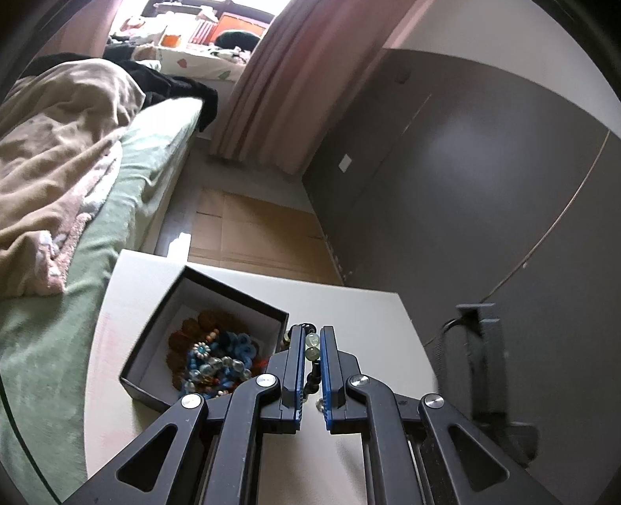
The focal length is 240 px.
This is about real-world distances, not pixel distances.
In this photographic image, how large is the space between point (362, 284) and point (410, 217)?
0.350 m

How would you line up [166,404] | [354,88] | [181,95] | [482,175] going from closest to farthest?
[166,404]
[482,175]
[181,95]
[354,88]

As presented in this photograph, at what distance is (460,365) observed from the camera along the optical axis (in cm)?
54.8

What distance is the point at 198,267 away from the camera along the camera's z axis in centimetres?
26.7

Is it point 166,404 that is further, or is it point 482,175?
point 482,175

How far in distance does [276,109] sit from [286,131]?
0.540 ft

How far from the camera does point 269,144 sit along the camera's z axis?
4.728 ft

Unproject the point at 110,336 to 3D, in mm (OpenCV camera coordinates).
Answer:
(-183, 72, 154)

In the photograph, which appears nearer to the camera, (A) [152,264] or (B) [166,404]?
(B) [166,404]

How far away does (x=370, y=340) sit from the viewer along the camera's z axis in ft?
1.025

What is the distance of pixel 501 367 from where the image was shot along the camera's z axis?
0.107 meters

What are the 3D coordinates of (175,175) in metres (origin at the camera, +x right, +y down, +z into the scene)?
(-0.504, -0.298, 0.778)

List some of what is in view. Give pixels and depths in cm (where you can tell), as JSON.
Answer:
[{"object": "beige blanket", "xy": [44, 170]}, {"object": "green sheet", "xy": [52, 335]}, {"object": "black jewelry box", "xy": [150, 330], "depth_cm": 14.7}, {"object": "dark wardrobe wall", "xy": [486, 174], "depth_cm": 59.2}]

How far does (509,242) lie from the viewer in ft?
1.661

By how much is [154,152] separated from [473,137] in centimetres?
94.3

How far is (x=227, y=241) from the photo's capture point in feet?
3.182

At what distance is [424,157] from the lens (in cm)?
82.3

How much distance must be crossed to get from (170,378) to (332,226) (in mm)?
1188
